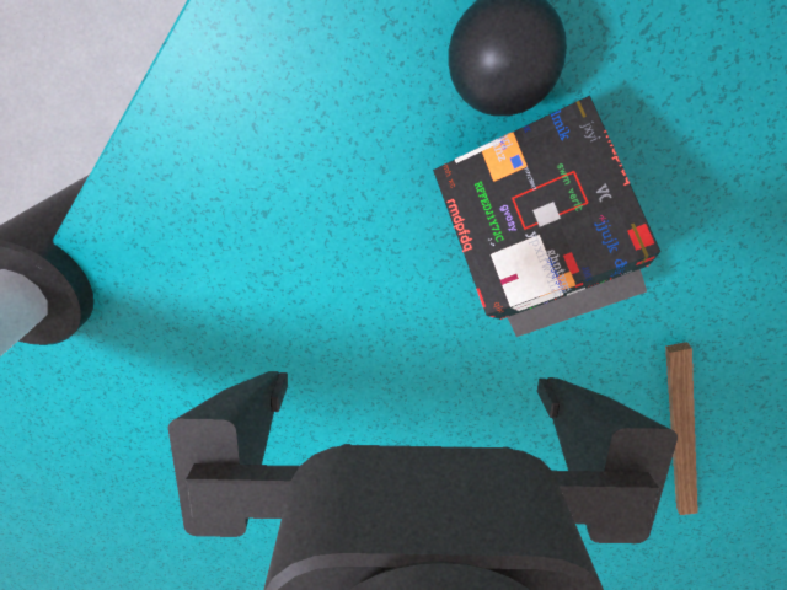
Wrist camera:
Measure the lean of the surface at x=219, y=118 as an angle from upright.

About 90 degrees.

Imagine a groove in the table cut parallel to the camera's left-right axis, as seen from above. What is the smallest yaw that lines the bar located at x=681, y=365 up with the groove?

About 72 degrees.

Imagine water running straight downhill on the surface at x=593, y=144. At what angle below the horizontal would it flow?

About 40 degrees.

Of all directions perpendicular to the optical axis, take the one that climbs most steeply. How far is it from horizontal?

About 32 degrees.

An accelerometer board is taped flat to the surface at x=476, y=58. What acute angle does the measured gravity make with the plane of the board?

About 55 degrees.

